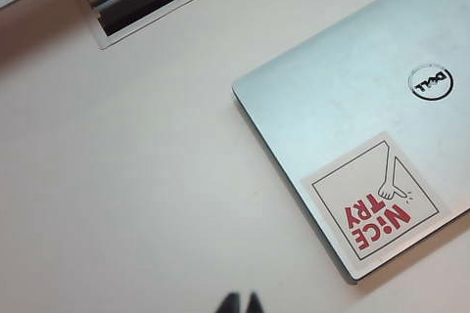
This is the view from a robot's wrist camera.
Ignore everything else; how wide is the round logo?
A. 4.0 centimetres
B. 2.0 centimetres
A
